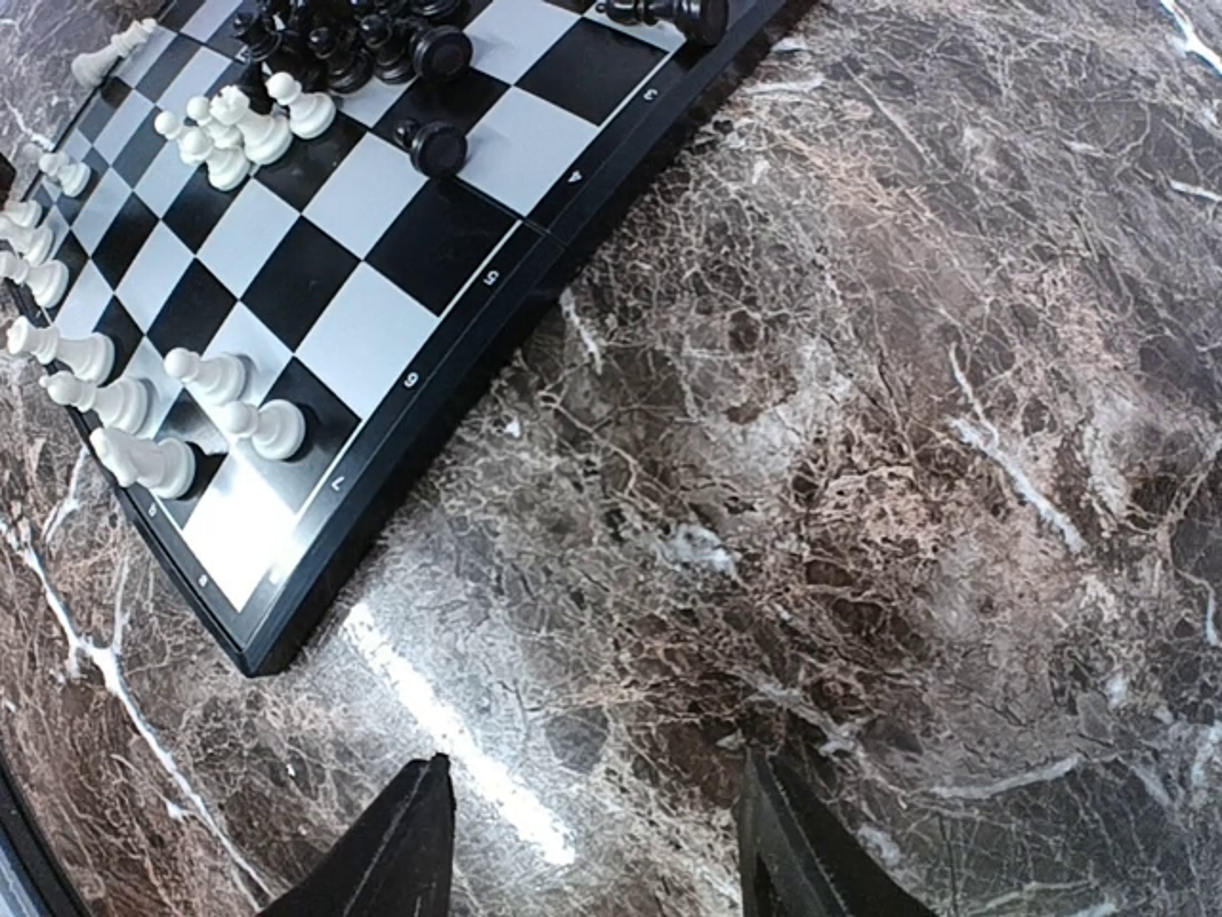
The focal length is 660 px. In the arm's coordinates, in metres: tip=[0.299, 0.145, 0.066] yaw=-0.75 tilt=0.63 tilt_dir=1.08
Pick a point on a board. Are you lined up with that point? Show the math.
Board: at (375, 287)
Where the gripper would land if it went straight down: (640, 714)
Offset right in the image ≈ -0.067 m
Offset up in the image ≈ 0.107 m
Image right, in the arm's axes = (cos(yaw), sin(yaw)) = (cos(-0.75), sin(-0.75)) = (0.732, -0.682)
Image up, in the arm's axes = (-sin(yaw), cos(yaw)) = (0.682, 0.732)
Move = offset right × image right + offset up × image up = -0.067 × (0.732, -0.682) + 0.107 × (0.682, 0.732) = (0.024, 0.124) m
Goal = tip + move = (0.299, 0.145) + (0.024, 0.124) = (0.323, 0.269) m
Length of the move = √(0.024² + 0.124²) = 0.126 m
Lined up (within 0.02 m)? 0.126 ≥ 0.02, so no
